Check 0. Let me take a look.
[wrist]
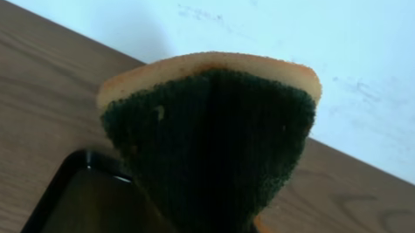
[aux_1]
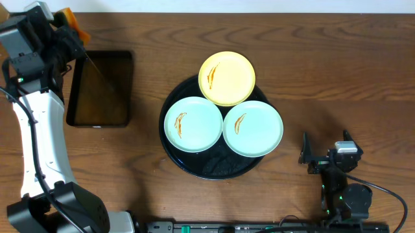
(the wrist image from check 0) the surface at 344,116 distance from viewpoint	18 inches
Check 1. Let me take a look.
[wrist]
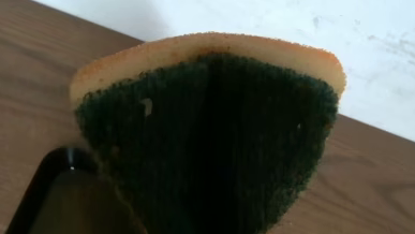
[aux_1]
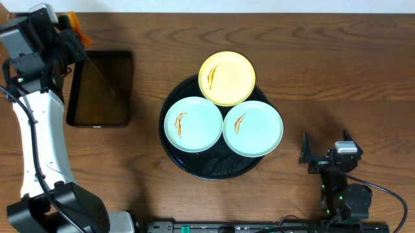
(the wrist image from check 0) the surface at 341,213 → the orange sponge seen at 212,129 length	19 inches
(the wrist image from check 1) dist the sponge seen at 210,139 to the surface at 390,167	20 inches
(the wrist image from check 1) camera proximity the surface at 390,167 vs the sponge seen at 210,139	The sponge seen at 210,139
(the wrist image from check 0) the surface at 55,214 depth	13 inches
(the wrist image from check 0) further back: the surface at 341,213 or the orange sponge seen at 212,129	The surface at 341,213
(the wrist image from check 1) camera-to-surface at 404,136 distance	21 inches
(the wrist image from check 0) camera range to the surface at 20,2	18 inches
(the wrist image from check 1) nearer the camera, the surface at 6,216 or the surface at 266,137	The surface at 266,137
